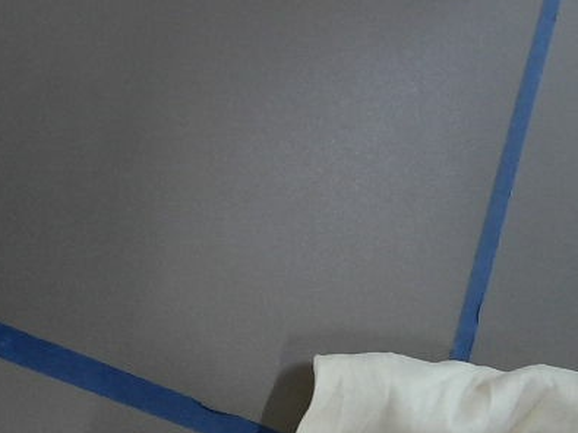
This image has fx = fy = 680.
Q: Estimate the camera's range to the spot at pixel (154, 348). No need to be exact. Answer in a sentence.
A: I'd estimate 9 inches.
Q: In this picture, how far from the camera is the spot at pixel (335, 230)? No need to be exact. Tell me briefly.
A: Approximately 10 inches.
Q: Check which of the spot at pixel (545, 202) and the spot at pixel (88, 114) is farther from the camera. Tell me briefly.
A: Farther: the spot at pixel (545, 202)
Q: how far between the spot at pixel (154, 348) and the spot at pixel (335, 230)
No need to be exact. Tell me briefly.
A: 3 inches or so.
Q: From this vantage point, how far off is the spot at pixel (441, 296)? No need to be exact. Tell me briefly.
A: Maybe 11 inches.
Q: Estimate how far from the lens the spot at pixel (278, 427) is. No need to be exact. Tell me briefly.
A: Looks like 9 inches.
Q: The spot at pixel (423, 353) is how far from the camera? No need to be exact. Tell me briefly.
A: Estimated at 11 inches.
